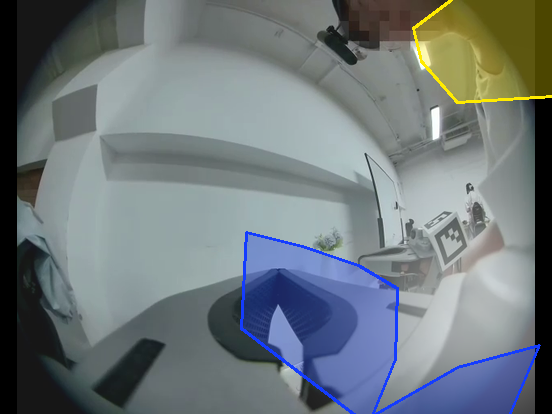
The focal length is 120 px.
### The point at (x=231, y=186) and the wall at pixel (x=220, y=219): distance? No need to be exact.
approximately 7 inches

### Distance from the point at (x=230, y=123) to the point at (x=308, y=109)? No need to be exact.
approximately 32 inches

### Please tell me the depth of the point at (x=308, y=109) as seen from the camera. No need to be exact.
approximately 35 inches

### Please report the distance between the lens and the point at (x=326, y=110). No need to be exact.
approximately 43 inches

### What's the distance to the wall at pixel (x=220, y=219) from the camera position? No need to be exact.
approximately 22 inches

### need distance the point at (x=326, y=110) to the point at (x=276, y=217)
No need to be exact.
approximately 53 inches

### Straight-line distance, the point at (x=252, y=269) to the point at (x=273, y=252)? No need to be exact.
approximately 5 inches

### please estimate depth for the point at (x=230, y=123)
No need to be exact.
approximately 20 inches

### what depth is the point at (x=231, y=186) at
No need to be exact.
approximately 24 inches

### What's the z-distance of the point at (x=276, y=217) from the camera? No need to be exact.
approximately 27 inches

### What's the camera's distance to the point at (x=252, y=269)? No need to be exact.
approximately 22 inches

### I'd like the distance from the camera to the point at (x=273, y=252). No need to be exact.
approximately 25 inches

